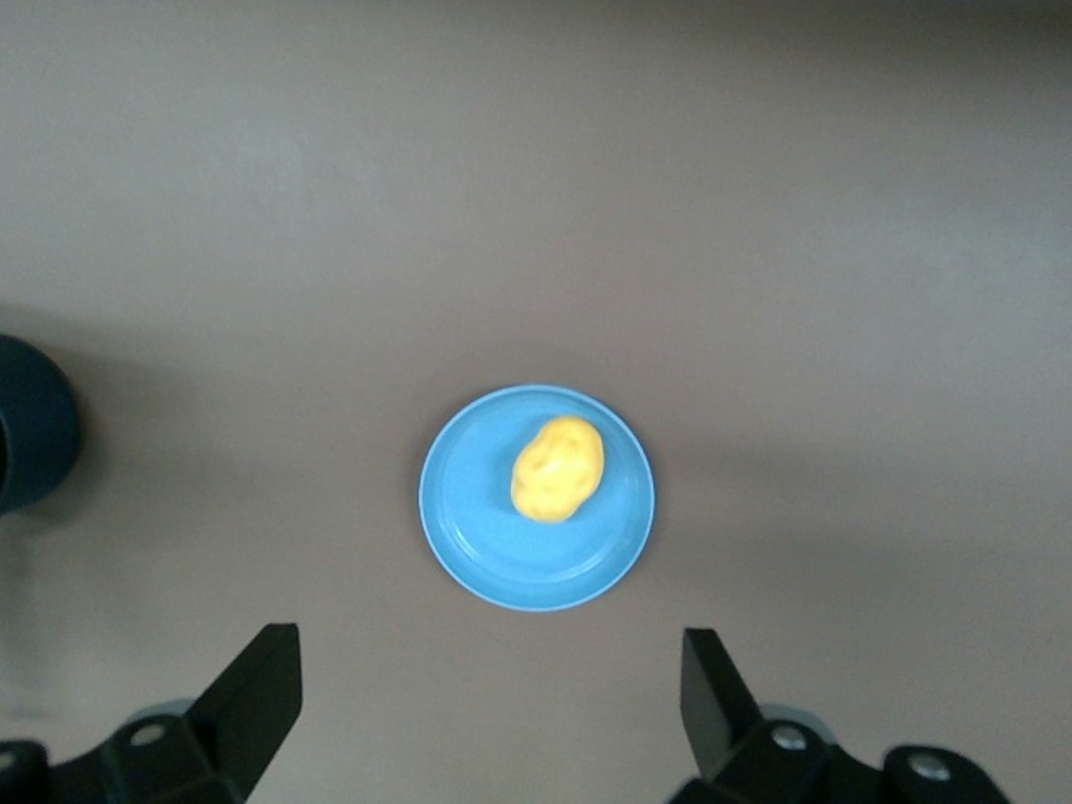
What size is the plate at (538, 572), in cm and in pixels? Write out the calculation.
Real size ≈ 20.0 cm
Edge pixels: (419, 498), (655, 498)
Apparent size = 655 - 419 = 236 px
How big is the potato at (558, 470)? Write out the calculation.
Real size ≈ 9.2 cm
Edge pixels: (522, 513), (595, 428)
Apparent size = √((595 - 522)² + (513 - 428)²) = 112 px
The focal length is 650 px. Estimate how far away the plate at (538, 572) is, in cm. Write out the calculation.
Depth = focal length · real size / apparent size = 650 · 20.0 / 236 = 55.1 cm
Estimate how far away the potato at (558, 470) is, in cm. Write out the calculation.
Depth = focal length · real size / apparent size = 650 · 9.2 / 112 = 53.4 cm
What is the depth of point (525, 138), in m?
0.520
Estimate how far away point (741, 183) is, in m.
0.521
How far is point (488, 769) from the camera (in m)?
0.616
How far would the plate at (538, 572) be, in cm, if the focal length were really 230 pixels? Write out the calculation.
Depth = focal length · real size / apparent size = 230 · 20.0 / 236 = 19.5 cm
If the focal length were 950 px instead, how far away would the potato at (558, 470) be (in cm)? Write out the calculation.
Depth = focal length · real size / apparent size = 950 · 9.2 / 112 = 78.0 cm
